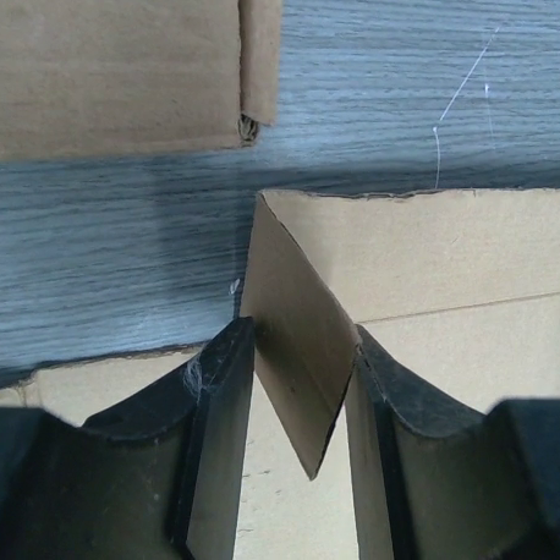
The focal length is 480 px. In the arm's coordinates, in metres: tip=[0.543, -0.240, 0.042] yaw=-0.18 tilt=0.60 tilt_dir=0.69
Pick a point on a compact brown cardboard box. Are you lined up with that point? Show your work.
Compact brown cardboard box: pixel (32, 65)
Where the gripper would land, going straight down: (293, 322)
Gap right in the image ≈ -0.056 m
Gap up in the image ≈ 0.075 m
Image right, in the arm's axes = (cos(yaw), sin(yaw)) = (cos(-0.18), sin(-0.18)) = (0.984, -0.179)
Image up, in the arm's axes = (-sin(yaw), cos(yaw)) = (0.179, 0.984)
Move = gap right × image right + gap up × image up = -0.056 × (0.984, -0.179) + 0.075 × (0.179, 0.984) = (-0.042, 0.084) m
New position = tip + move = (0.543, -0.240) + (-0.042, 0.084) = (0.501, -0.156) m
Distance to move = √((-0.042)² + 0.084²) = 0.094 m
Lined up (within 0.02 m)? 0.094 ≥ 0.02, so no
